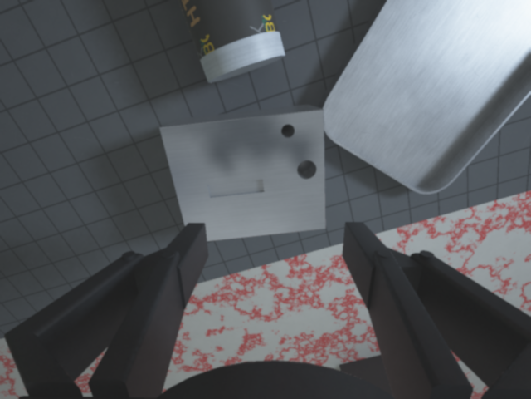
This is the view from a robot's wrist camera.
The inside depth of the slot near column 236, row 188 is 0.3 cm.
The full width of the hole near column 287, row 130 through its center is 1.0 cm.
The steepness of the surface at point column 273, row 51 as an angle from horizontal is 45 deg.
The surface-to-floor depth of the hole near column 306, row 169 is 2.0 cm.
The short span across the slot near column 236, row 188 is 1.1 cm.
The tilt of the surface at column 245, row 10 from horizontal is 20 deg.
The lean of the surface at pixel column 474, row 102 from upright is 90 deg.
